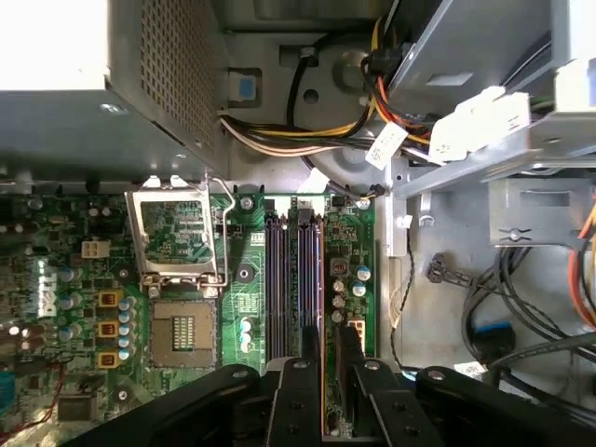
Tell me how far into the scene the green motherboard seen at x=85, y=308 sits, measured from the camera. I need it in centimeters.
About 22.7 centimeters.
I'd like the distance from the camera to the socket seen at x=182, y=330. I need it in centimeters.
About 22.6 centimeters.
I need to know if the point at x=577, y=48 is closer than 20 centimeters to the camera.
Yes.
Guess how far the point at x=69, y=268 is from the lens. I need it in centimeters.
About 22.1 centimeters.
